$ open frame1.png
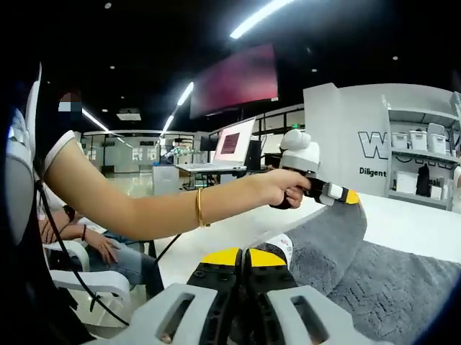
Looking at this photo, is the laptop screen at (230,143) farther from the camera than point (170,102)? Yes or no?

No.

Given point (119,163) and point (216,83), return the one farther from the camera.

point (119,163)

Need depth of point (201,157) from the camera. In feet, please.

16.5

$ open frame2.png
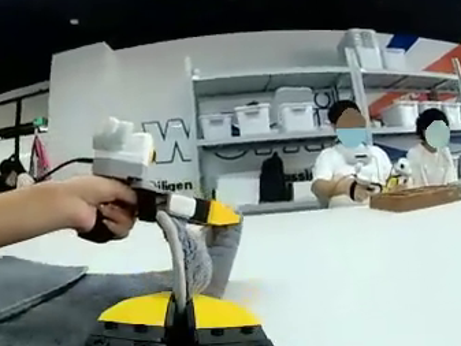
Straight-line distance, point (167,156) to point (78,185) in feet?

8.9

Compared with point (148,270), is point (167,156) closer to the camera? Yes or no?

No.

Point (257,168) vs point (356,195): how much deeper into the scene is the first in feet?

5.7

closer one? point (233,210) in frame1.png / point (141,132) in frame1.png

point (233,210) in frame1.png

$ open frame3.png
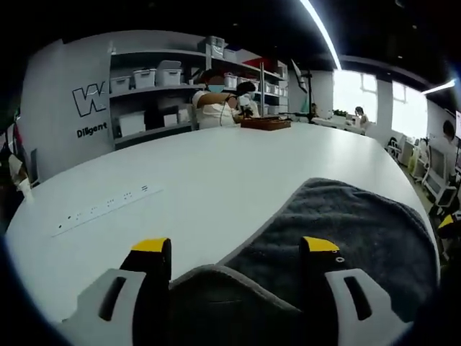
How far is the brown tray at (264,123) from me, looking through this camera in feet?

3.0

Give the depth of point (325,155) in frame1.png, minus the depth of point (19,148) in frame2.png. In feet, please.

-3.1

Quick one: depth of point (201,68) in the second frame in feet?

9.9

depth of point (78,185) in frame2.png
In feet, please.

0.9

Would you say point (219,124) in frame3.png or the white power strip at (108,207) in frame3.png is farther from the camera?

point (219,124) in frame3.png

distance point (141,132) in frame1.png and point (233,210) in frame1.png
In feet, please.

21.0

